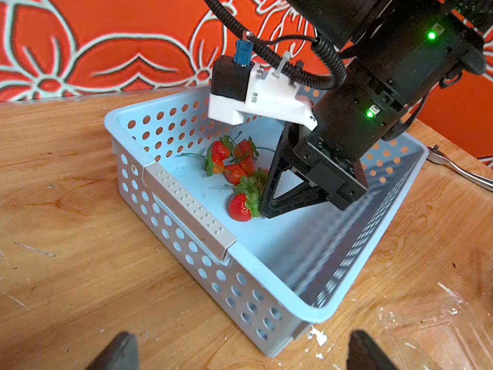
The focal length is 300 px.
fingers to the strawberry at (239,210) how far
I need it in centimetres. Answer: Approx. 20.5 cm.
Could you estimate how far the container at (301,257) is from the camera? I need it in centimetres. Answer: Approx. 29.3 cm.
